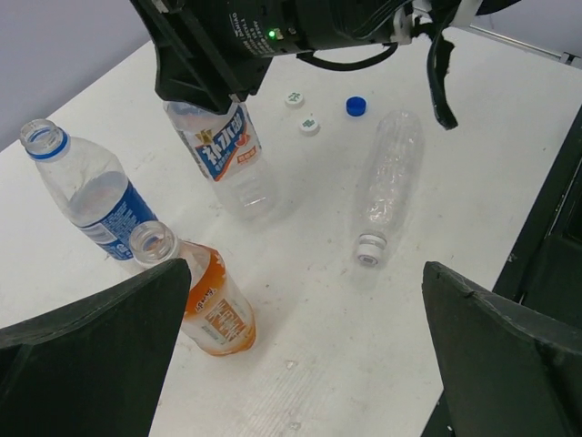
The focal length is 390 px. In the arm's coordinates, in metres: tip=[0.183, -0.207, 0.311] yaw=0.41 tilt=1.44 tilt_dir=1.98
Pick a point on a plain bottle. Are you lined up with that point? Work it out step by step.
Plain bottle: pixel (387, 178)
Spot straight below the gripper: (321, 391)
Gap right in the image ≈ 0.089 m
Gap up in the image ≈ 0.268 m
Image right, in the arm's axes = (cos(yaw), sin(yaw)) = (cos(0.41), sin(0.41)) = (0.917, 0.399)
Image up, in the arm's axes = (-sin(yaw), cos(yaw)) = (-0.399, 0.917)
Move = gap right · image right + gap up · image up = 0.089 · (0.917, 0.399) + 0.268 · (-0.399, 0.917) = (-0.025, 0.281) m
Goal = tip + move = (0.183, -0.207) + (-0.025, 0.281) = (0.158, 0.074) m
Distance to move = √((-0.025)² + 0.281²) = 0.282 m
Lined up (within 0.02 m)? 0.282 ≥ 0.02, so no
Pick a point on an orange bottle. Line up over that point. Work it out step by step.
Orange bottle: pixel (207, 304)
Spot straight below the gripper: (321, 391)
Gap right in the image ≈ -0.084 m
Gap up in the image ≈ 0.040 m
Image right, in the arm's axes = (cos(yaw), sin(yaw)) = (cos(0.41), sin(0.41)) = (0.917, 0.399)
Image up, in the arm's axes = (-sin(yaw), cos(yaw)) = (-0.399, 0.917)
Move = gap right · image right + gap up · image up = -0.084 · (0.917, 0.399) + 0.040 · (-0.399, 0.917) = (-0.093, 0.003) m
Goal = tip + move = (0.183, -0.207) + (-0.093, 0.003) = (0.090, -0.204) m
Distance to move = √((-0.093)² + 0.003²) = 0.093 m
Lined up already (within 0.02 m)? 0.093 ≥ 0.02, so no
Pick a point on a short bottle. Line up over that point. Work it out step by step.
Short bottle: pixel (226, 149)
Spot straight below the gripper: (321, 391)
Gap right in the image ≈ -0.085 m
Gap up in the image ≈ 0.185 m
Image right, in the arm's axes = (cos(yaw), sin(yaw)) = (cos(0.41), sin(0.41)) = (0.917, 0.399)
Image up, in the arm's axes = (-sin(yaw), cos(yaw)) = (-0.399, 0.917)
Move = gap right · image right + gap up · image up = -0.085 · (0.917, 0.399) + 0.185 · (-0.399, 0.917) = (-0.152, 0.136) m
Goal = tip + move = (0.183, -0.207) + (-0.152, 0.136) = (0.031, -0.071) m
Distance to move = √((-0.152)² + 0.136²) = 0.204 m
Lined up already (within 0.02 m)? 0.204 ≥ 0.02, so no
